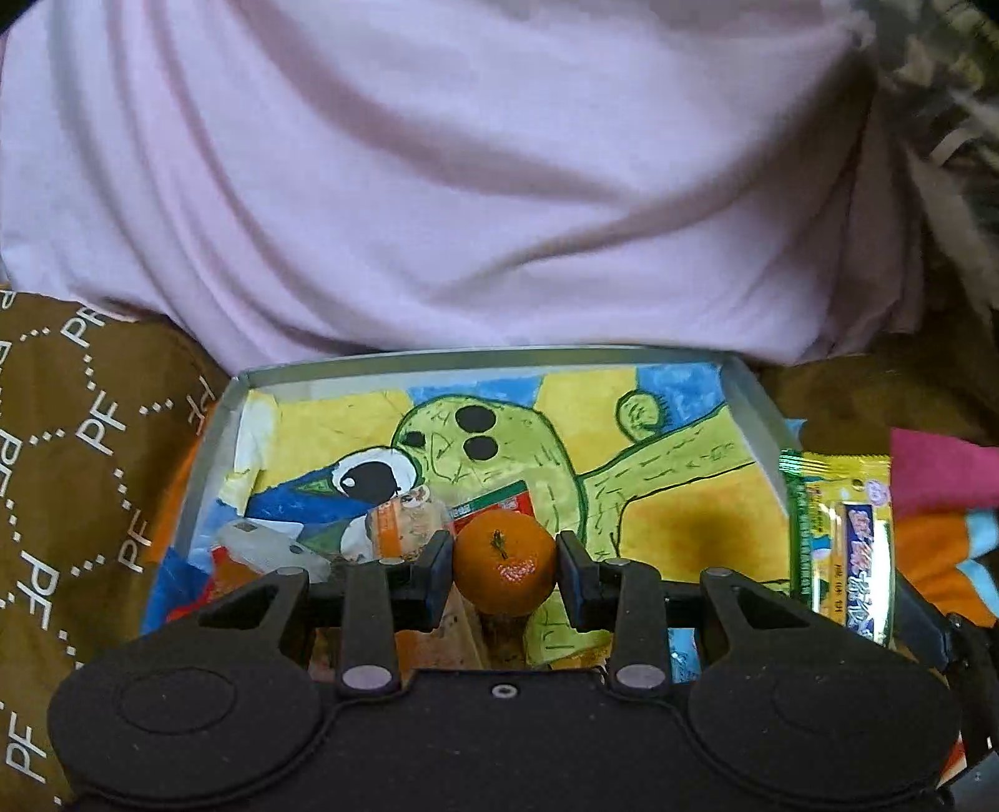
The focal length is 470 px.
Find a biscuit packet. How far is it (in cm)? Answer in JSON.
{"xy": [837, 497], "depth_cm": 14.3}
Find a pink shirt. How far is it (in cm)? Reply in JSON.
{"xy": [293, 178], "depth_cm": 24.4}
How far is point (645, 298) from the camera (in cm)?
30.7
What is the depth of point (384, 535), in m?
0.20
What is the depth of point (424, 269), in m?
0.28
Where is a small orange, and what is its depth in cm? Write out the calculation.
Position in the image: (504, 553)
Opposite edges: (502, 614), (506, 510)
Size in the image = sqrt((506 - 502)^2 + (614 - 510)^2) = 104 px
Actual size ≈ 3.3 cm
Distance = focal length * actual size / size in the image = 470 * 3.3 / 104 = 14.9 cm
